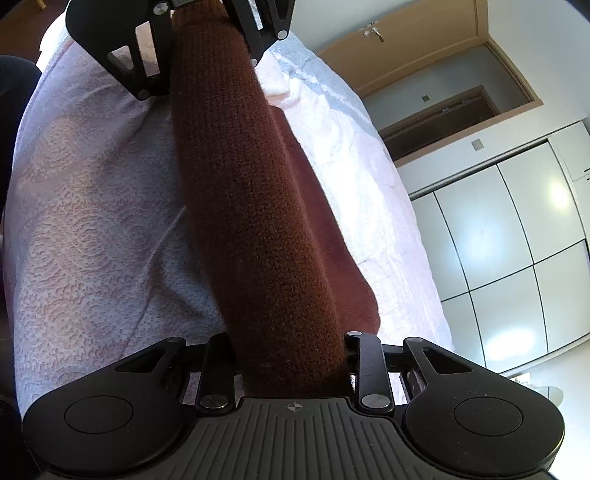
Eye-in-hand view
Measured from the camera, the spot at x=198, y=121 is 3.4 in away.
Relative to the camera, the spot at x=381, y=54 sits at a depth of 70.7 in.
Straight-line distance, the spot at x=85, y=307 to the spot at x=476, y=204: 87.5 in.
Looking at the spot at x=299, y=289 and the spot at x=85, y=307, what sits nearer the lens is the spot at x=299, y=289.
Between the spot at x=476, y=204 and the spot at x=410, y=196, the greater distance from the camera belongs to the spot at x=410, y=196.
